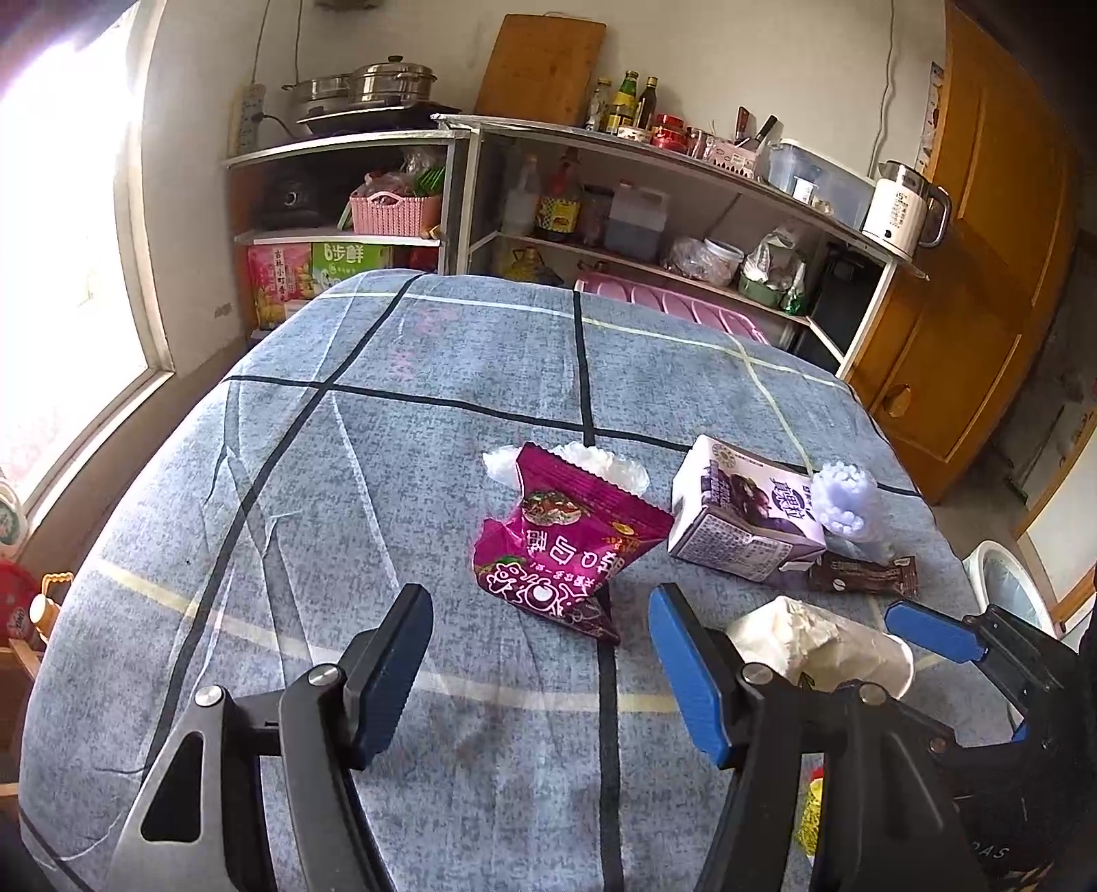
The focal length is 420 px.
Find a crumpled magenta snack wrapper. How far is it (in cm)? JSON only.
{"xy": [562, 549], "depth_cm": 14.7}
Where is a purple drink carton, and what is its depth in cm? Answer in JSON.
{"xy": [744, 528], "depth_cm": 16.3}
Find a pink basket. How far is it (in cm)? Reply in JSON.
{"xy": [394, 213], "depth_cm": 76.1}
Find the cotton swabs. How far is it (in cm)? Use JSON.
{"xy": [847, 504], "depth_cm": 14.2}
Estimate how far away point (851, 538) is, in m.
0.15
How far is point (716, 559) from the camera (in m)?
0.18
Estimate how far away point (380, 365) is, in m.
0.26
